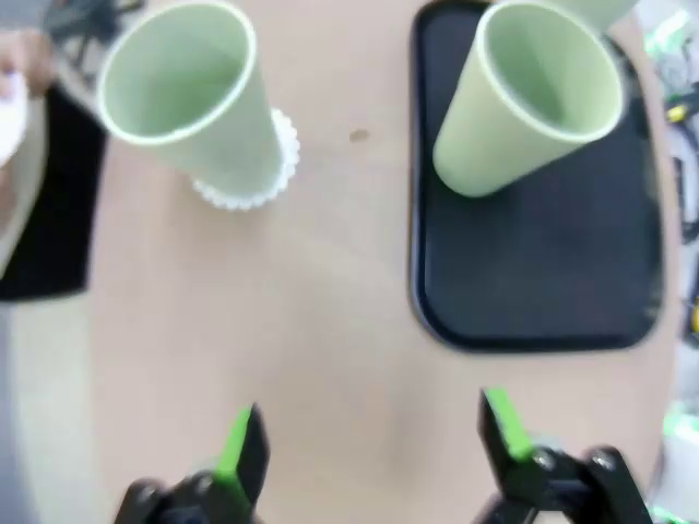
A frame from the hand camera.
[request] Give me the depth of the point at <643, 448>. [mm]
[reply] Around 308mm.
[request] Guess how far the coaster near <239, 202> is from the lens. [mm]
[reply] Roughly 317mm from the viewpoint.
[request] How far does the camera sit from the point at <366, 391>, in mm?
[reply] Approximately 311mm.
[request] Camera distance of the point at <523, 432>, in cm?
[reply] I'd say 10.5cm.
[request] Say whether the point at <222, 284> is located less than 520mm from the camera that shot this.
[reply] Yes.
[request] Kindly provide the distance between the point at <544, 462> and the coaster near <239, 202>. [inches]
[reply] I'd say 11.4in.
